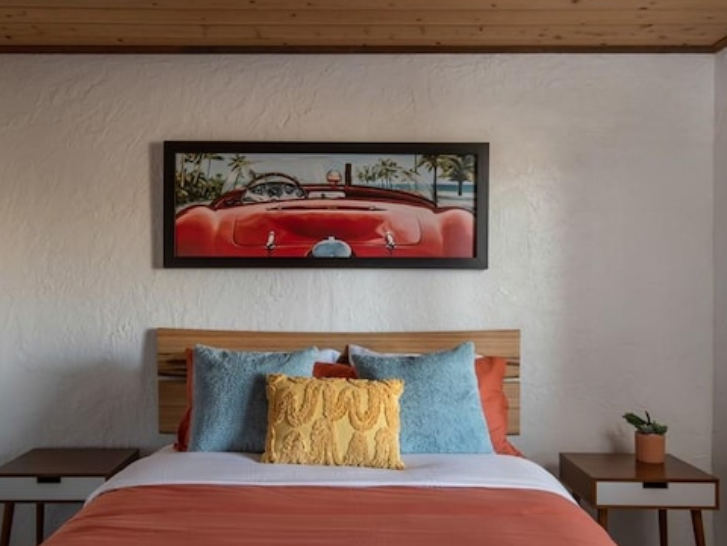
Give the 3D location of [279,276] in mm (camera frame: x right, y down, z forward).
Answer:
(-374, 17, 2945)

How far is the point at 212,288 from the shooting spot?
293 cm

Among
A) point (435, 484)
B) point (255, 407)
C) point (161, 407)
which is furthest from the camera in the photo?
point (161, 407)

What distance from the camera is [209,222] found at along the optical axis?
9.54ft

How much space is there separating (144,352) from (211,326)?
32 centimetres

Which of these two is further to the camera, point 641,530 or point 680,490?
point 641,530

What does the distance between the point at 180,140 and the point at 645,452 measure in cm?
234

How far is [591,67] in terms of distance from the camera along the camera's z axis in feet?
9.93

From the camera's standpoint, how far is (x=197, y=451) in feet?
7.69

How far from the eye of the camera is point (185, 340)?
288cm

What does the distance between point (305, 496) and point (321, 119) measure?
171cm

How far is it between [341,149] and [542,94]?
3.04 ft

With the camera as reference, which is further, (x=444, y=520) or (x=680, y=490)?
(x=680, y=490)

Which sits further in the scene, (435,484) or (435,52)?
(435,52)

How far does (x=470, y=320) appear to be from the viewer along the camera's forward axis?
9.76ft

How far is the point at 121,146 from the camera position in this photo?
2.91 m

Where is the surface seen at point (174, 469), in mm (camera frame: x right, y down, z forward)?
(-610, 634, 2113)

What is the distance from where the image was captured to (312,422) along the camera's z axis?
2.22 metres

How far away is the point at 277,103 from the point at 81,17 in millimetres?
853

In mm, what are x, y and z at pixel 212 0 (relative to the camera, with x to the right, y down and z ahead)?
(-553, -995, 2445)

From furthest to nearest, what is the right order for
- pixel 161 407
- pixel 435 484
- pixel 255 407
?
pixel 161 407 > pixel 255 407 > pixel 435 484

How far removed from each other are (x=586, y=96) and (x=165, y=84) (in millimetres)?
1866

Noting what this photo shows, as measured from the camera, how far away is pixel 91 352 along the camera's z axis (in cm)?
290
